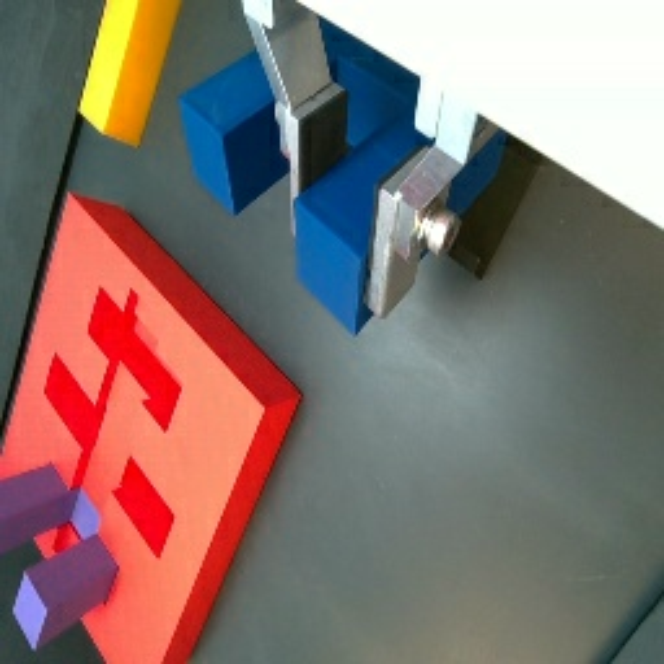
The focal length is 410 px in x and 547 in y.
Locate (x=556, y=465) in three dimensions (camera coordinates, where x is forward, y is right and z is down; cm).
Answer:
(23.5, 13.6, 5.7)

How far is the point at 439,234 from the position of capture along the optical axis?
118 mm

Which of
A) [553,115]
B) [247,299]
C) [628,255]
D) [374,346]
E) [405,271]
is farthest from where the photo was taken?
[247,299]

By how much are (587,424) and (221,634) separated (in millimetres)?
308

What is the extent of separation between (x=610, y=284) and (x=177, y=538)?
0.999ft

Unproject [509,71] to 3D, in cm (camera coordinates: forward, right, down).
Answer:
(6.3, 2.9, -3.1)

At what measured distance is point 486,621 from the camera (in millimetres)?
254

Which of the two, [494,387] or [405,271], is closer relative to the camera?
[405,271]

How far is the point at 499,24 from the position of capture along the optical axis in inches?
2.38

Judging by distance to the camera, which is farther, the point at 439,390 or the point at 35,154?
the point at 35,154

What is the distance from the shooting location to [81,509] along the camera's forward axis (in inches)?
14.03

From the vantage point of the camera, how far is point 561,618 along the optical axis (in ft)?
0.774

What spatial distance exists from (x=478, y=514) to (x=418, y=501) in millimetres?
38

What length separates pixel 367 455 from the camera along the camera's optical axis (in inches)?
11.25

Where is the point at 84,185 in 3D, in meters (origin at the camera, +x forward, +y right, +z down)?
(0.410, -0.244, -0.114)

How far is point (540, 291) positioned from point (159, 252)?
0.294 meters

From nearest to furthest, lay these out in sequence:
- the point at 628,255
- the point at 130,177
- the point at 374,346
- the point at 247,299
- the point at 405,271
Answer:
the point at 405,271 < the point at 628,255 < the point at 374,346 < the point at 247,299 < the point at 130,177

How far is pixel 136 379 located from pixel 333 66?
235 millimetres

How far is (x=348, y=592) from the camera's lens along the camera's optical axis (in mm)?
295

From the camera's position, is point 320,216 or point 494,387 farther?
point 494,387

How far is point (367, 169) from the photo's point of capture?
161 mm

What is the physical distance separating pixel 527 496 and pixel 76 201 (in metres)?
0.373

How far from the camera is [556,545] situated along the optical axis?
0.775ft
